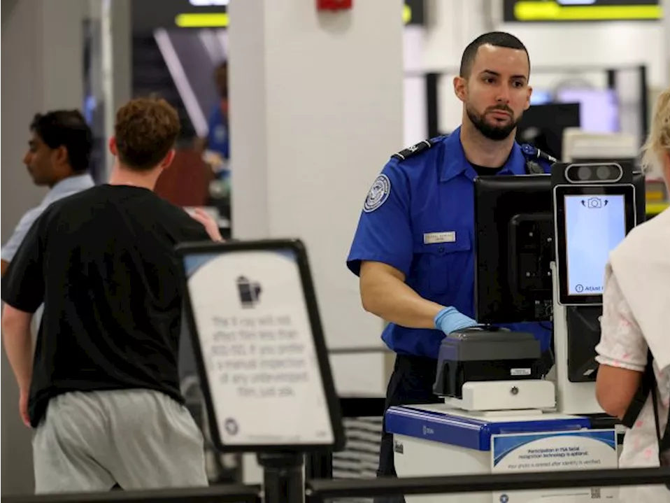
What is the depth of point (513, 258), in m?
6.625
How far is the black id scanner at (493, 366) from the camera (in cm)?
607.5
